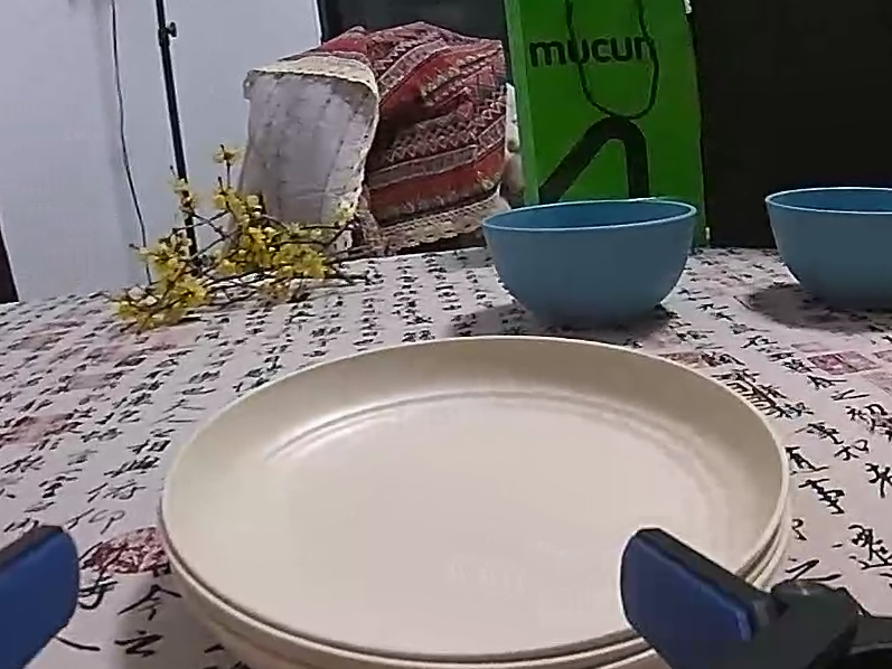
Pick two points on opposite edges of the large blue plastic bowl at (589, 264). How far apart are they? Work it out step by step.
True size ≈ 12.8 cm
Opposite edges: (496, 267), (685, 259)
Size in pixels = sqrt((685 - 496)^2 + (267 - 259)^2) = 189 px
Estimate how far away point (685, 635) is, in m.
0.102
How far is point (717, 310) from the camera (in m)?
0.557
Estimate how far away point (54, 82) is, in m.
1.847
